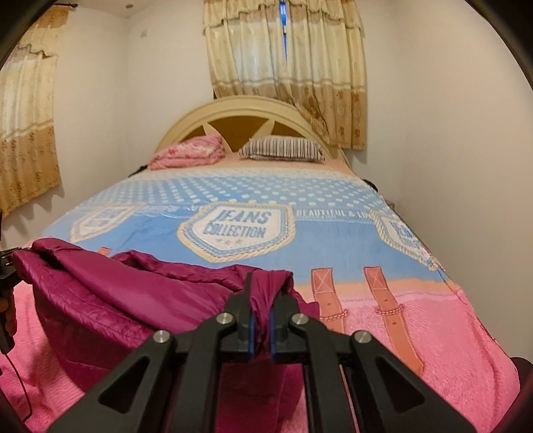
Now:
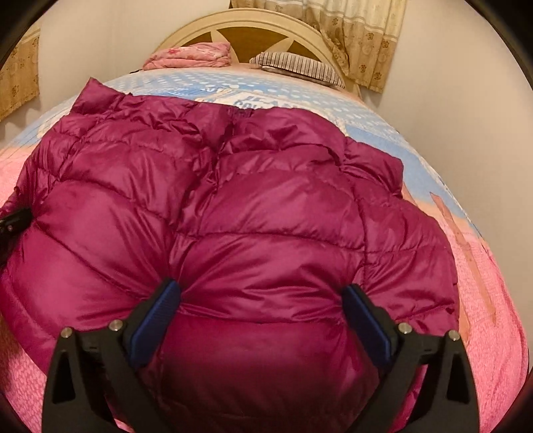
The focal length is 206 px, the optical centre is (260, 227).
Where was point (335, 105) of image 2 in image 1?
[303, 193]
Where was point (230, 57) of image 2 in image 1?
[223, 149]
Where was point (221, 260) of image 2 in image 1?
hidden
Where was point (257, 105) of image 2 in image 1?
[224, 225]
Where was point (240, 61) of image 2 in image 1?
[233, 150]
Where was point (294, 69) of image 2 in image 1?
[277, 153]
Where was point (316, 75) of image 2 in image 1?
[298, 154]
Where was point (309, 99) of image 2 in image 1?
[277, 196]
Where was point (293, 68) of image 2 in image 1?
[276, 152]
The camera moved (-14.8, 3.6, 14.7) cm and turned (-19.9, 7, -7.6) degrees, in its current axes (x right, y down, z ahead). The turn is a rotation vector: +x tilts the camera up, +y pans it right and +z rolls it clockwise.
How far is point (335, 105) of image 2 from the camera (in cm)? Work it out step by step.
In image 1: (303, 193)
Lens distortion: too large to triangulate
Depth by eye ≈ 59.1 cm
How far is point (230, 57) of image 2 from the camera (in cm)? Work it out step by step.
In image 1: (223, 149)
Lens distortion: too large to triangulate
Depth by eye ≈ 116.8 cm
